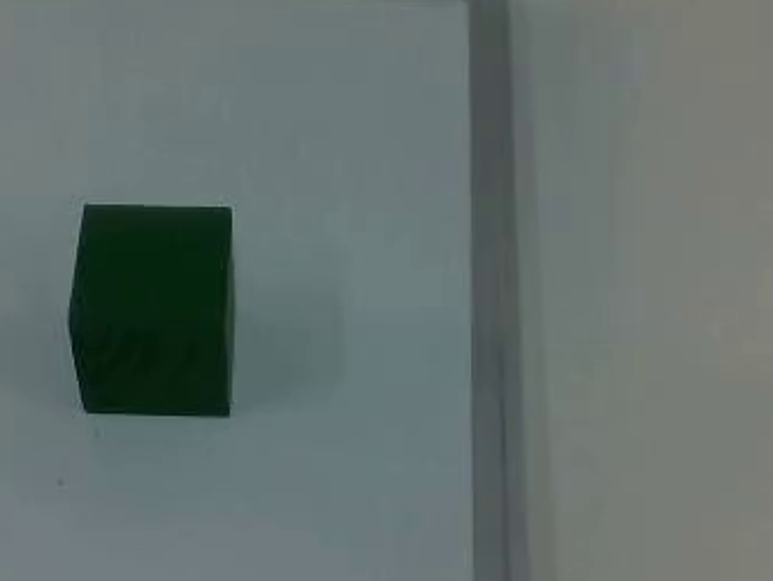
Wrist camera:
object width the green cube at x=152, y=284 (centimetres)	5
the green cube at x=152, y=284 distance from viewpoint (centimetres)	44
